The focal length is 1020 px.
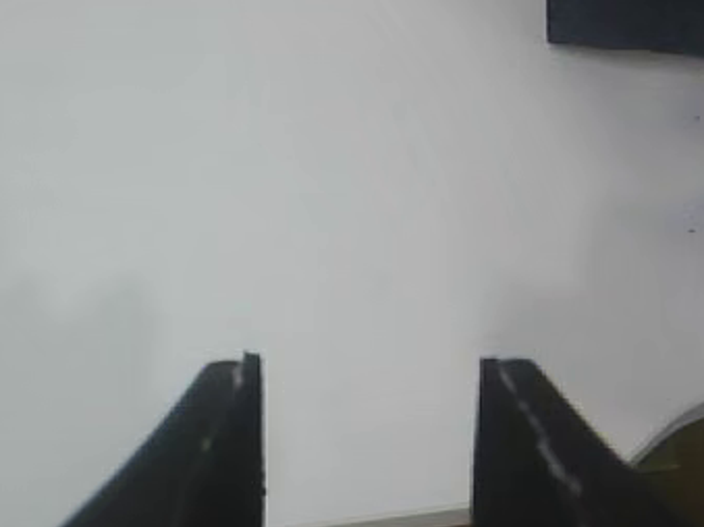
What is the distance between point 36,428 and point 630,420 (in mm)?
200

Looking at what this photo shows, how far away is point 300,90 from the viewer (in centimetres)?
42.9

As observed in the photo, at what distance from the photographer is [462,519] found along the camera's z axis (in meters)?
0.335

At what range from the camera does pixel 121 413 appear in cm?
35.7

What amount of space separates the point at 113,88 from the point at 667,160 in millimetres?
233

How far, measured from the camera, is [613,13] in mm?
388

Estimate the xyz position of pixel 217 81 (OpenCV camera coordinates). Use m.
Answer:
(-0.058, -0.078, 0.434)

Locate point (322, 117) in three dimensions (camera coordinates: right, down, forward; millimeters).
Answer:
(-12, -61, 421)

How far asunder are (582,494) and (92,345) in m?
0.305

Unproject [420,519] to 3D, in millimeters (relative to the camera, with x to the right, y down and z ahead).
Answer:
(22, 81, 335)

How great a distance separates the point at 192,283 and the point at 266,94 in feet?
0.308

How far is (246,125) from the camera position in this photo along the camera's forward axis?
42.2 centimetres

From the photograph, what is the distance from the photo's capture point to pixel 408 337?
1.207 ft

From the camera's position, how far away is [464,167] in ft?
1.328

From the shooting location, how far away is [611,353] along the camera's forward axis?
0.360 metres

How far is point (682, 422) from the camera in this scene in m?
0.347

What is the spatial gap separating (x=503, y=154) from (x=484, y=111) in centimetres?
2.4
